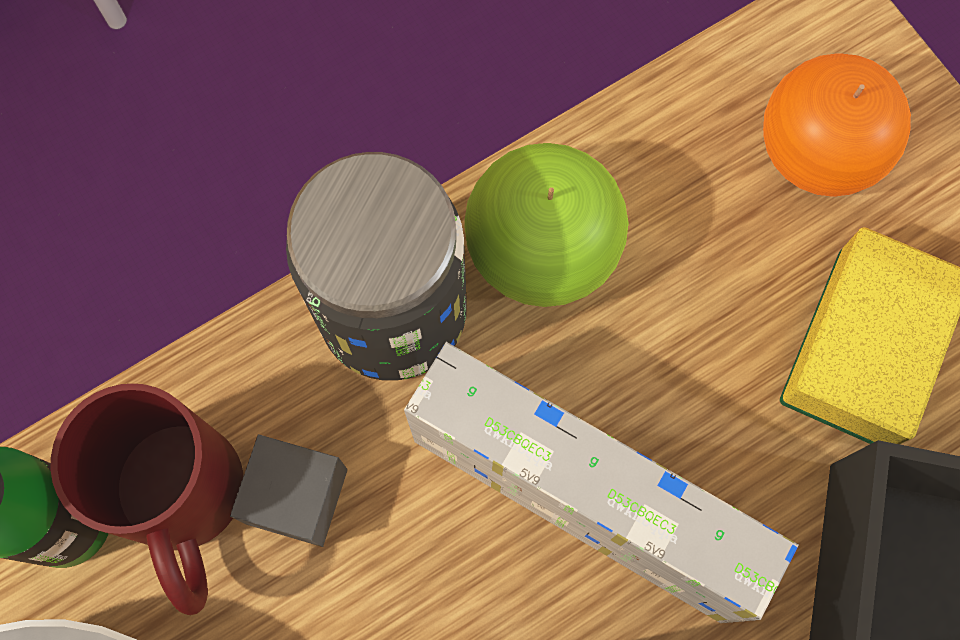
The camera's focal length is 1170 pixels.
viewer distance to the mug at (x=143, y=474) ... 59.7 cm.
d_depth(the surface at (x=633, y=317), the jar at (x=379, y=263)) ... 12.7 cm.
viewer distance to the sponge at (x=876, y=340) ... 58.0 cm.
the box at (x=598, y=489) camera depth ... 51.1 cm.
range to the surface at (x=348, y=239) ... 49.9 cm.
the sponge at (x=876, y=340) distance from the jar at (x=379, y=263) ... 25.7 cm.
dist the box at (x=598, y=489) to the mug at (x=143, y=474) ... 24.0 cm.
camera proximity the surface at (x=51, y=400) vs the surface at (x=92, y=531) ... The surface at (x=92, y=531).
